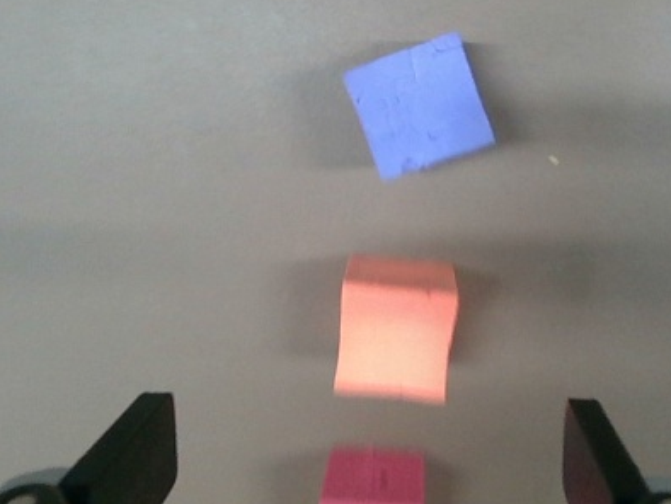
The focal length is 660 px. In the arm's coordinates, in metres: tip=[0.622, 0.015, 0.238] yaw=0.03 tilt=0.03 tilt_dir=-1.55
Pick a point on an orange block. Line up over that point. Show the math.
Orange block: pixel (397, 315)
Where the gripper would land: (396, 241)
Error right in the picture ≈ 0.002 m
Error up in the picture ≈ -0.031 m
Picture right, in the arm's axes = (cos(yaw), sin(yaw)) = (cos(0.03), sin(0.03)) = (1.000, 0.030)
Picture up, in the arm's axes = (-sin(yaw), cos(yaw)) = (-0.030, 1.000)
Move = error right × picture right + error up × picture up = 0.002 × (1.000, 0.030) + (-0.031) × (-0.030, 1.000) = (0.003, -0.031) m
Goal = tip + move = (0.622, 0.015) + (0.003, -0.031) = (0.625, -0.016) m
Length of the move = √(0.003² + (-0.031)²) = 0.031 m
Already lined up (within 0.02 m)? 0.031 ≥ 0.02, so no
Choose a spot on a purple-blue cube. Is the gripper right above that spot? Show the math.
Purple-blue cube: pixel (416, 94)
Where the gripper would land: (396, 241)
Error right in the picture ≈ 0.015 m
Error up in the picture ≈ 0.088 m
Picture right, in the arm's axes = (cos(yaw), sin(yaw)) = (cos(0.03), sin(0.03)) = (1.000, 0.030)
Picture up, in the arm's axes = (-sin(yaw), cos(yaw)) = (-0.030, 1.000)
Move = error right × picture right + error up × picture up = 0.015 × (1.000, 0.030) + 0.088 × (-0.030, 1.000) = (0.012, 0.088) m
Goal = tip + move = (0.622, 0.015) + (0.012, 0.088) = (0.634, 0.103) m
Length of the move = √(0.012² + 0.088²) = 0.089 m
Lined up (within 0.02 m)? 0.089 ≥ 0.02, so no
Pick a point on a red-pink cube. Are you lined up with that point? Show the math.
Red-pink cube: pixel (375, 486)
Where the gripper would land: (396, 241)
Error right in the picture ≈ -0.014 m
Error up in the picture ≈ -0.140 m
Picture right, in the arm's axes = (cos(yaw), sin(yaw)) = (cos(0.03), sin(0.03)) = (1.000, 0.030)
Picture up, in the arm's axes = (-sin(yaw), cos(yaw)) = (-0.030, 1.000)
Move = error right × picture right + error up × picture up = -0.014 × (1.000, 0.030) + (-0.140) × (-0.030, 1.000) = (-0.010, -0.140) m
Goal = tip + move = (0.622, 0.015) + (-0.010, -0.140) = (0.612, -0.125) m
Length of the move = √((-0.010)² + (-0.140)²) = 0.140 m
Lined up (within 0.02 m)? 0.140 ≥ 0.02, so no
